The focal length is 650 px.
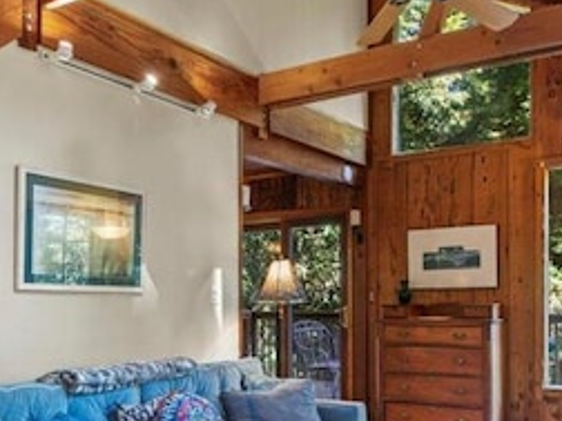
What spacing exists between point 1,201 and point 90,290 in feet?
2.22

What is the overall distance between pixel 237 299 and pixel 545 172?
2.91 m

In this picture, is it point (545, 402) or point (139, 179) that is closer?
point (139, 179)

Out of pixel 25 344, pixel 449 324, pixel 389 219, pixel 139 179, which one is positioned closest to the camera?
pixel 25 344

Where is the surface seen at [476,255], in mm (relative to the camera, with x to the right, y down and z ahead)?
(1761, 421, 5839)

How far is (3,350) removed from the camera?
3095 mm

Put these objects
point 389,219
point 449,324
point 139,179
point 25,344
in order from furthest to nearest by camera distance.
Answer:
1. point 389,219
2. point 449,324
3. point 139,179
4. point 25,344

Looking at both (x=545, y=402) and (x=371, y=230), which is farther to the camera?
(x=371, y=230)

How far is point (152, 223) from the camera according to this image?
159 inches

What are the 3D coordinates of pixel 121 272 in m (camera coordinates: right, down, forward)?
(-0.91, 0.37, 3.77)

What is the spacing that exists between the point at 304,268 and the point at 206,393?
11.4 feet

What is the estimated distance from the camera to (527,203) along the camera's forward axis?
5649 mm

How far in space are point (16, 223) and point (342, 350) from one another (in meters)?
4.05

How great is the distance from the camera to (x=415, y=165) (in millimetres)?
6301

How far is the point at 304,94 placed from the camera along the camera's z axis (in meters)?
4.77

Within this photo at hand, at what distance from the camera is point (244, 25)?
16.3ft

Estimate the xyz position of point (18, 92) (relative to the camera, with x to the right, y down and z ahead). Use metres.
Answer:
(-1.28, -0.56, 3.35)

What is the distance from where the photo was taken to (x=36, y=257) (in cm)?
330

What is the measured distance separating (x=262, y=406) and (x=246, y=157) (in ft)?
7.19

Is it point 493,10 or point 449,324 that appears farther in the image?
point 449,324

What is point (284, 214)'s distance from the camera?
7.01 meters

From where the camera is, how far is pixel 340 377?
21.4 feet

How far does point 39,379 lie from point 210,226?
5.66ft
